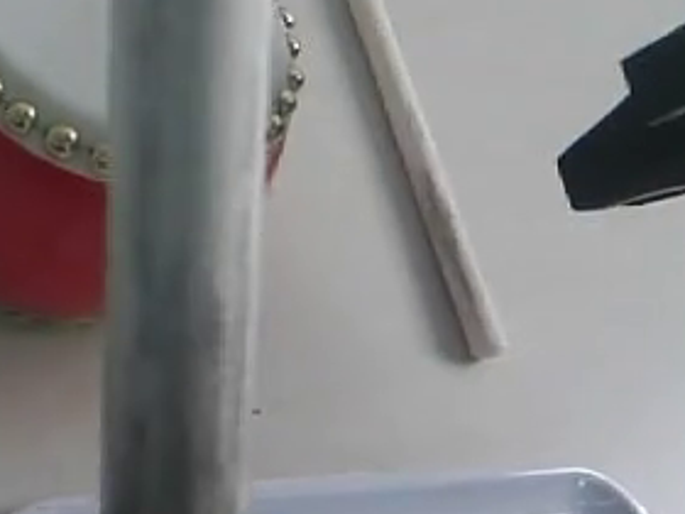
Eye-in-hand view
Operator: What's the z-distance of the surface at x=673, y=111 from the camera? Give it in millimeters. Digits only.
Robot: 377
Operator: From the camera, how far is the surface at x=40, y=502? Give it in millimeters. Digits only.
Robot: 367
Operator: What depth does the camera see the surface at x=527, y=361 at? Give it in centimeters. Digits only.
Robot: 50.6
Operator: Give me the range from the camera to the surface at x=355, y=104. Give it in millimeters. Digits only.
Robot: 546
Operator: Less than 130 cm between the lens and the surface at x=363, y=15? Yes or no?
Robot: Yes.
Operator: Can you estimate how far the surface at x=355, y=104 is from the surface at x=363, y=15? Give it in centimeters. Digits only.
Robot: 5.5
